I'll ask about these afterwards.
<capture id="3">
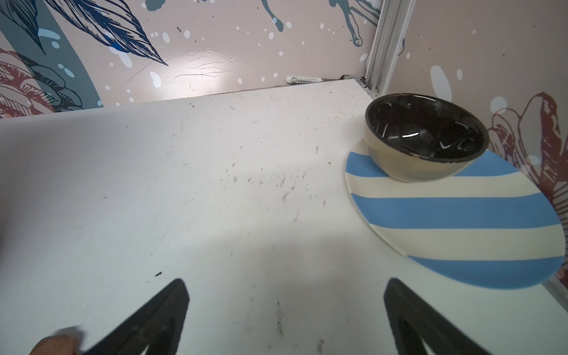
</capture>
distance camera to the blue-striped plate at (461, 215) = 202 millimeters.
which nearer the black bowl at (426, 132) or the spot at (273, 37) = The black bowl at (426, 132).
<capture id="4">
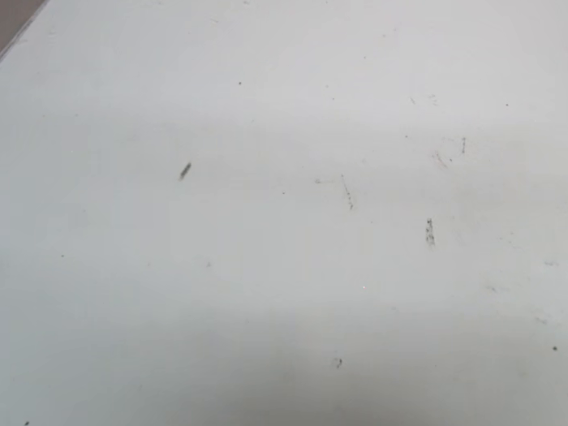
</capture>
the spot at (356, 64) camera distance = 278 millimeters.
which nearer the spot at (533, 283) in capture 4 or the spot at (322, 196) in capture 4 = The spot at (533, 283) in capture 4.
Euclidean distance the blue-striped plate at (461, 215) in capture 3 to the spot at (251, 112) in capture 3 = 310 millimeters.
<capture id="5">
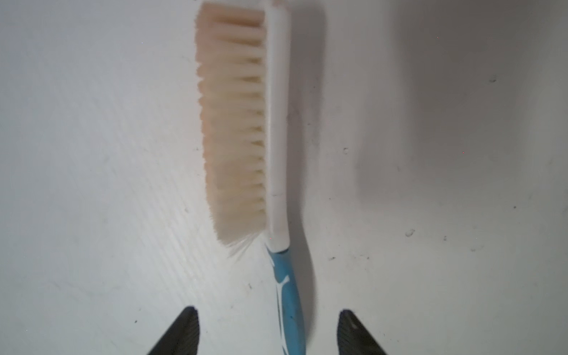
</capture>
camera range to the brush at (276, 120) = 92 millimeters.
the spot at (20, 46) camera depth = 96 millimeters.
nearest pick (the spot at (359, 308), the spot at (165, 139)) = The spot at (165, 139).
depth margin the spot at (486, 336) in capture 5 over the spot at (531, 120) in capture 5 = 48 millimeters.
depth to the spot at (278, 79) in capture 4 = 281 millimeters.
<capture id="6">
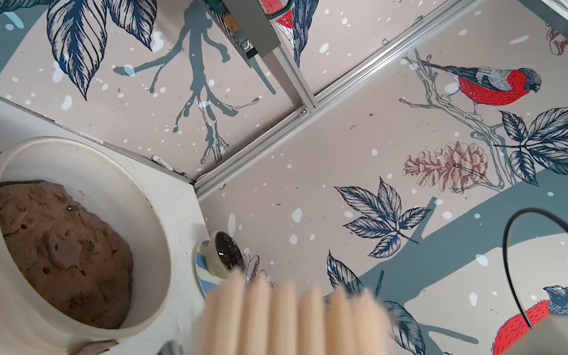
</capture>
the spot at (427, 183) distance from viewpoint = 770 millimeters.
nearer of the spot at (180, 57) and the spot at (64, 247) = The spot at (64, 247).
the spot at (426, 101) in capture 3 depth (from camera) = 233 millimeters.
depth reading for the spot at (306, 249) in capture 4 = 219 millimeters.
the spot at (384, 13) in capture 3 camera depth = 377 millimeters.
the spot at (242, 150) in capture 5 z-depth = 93 millimeters.
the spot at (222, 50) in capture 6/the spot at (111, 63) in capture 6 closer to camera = The spot at (111, 63) in capture 6.
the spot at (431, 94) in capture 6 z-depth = 820 millimeters.
